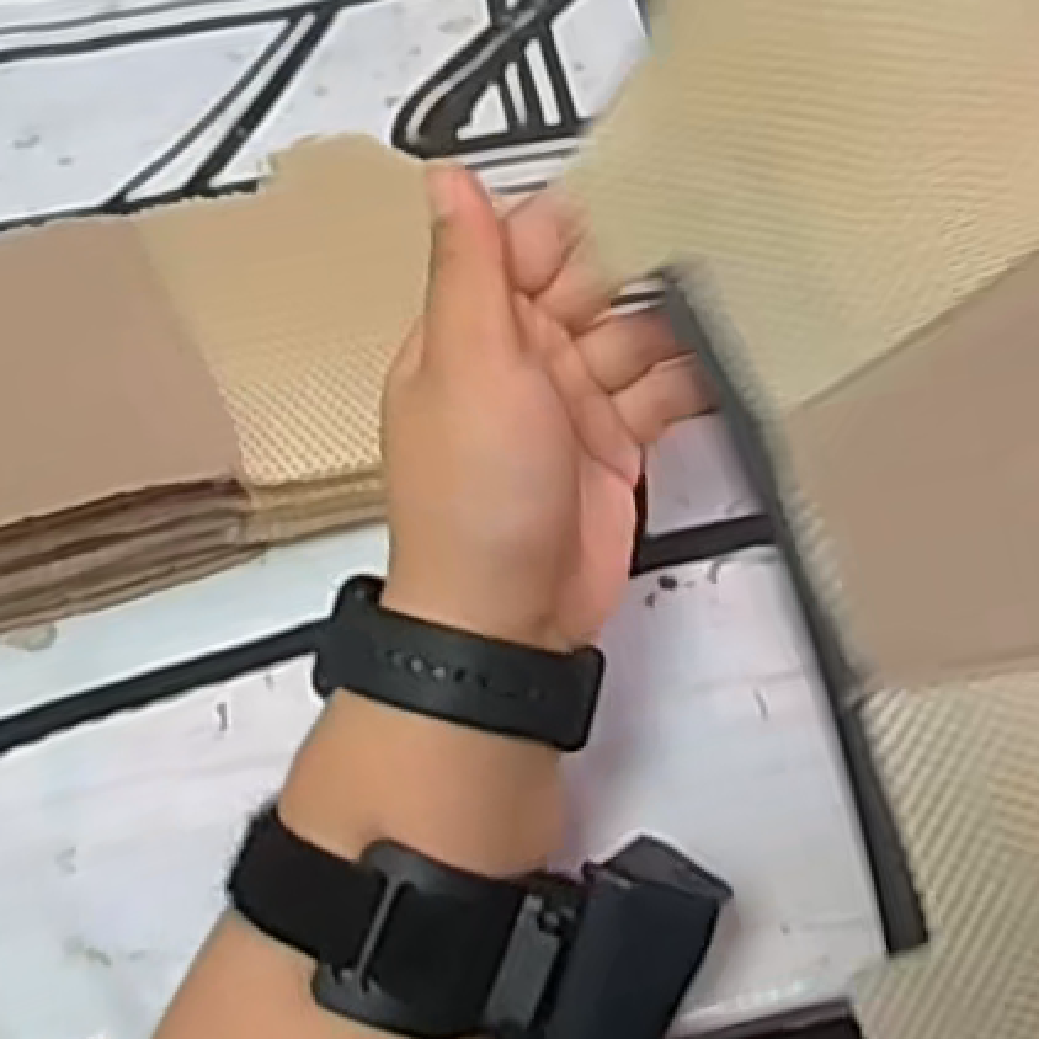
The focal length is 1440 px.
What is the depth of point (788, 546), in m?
0.326
